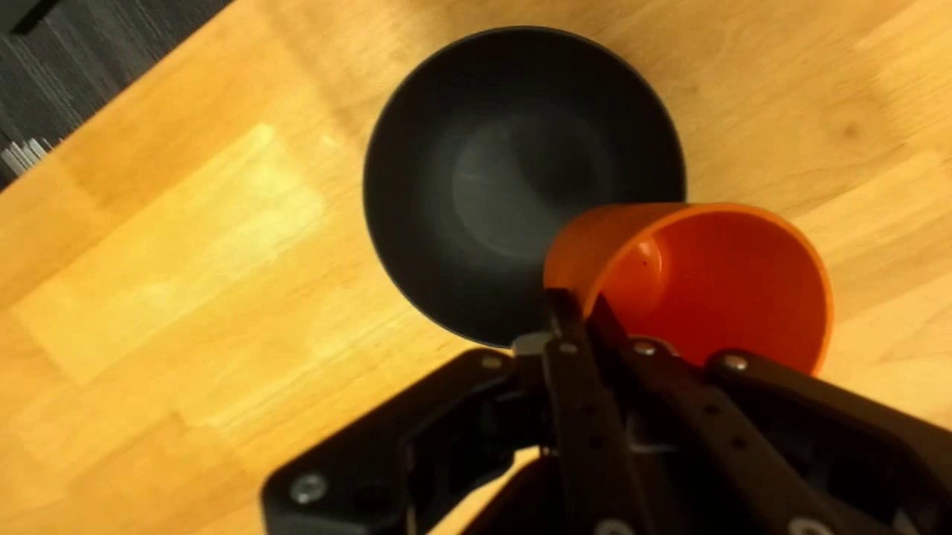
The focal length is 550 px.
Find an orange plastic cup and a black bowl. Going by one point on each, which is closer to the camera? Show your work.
Orange plastic cup: pixel (705, 272), depth ≈ 21.8 cm
Black bowl: pixel (526, 136), depth ≈ 34.5 cm
Depths: 21.8 < 34.5
Closer: orange plastic cup
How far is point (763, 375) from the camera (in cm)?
11.5
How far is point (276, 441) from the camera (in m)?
0.447
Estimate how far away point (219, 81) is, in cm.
36.6
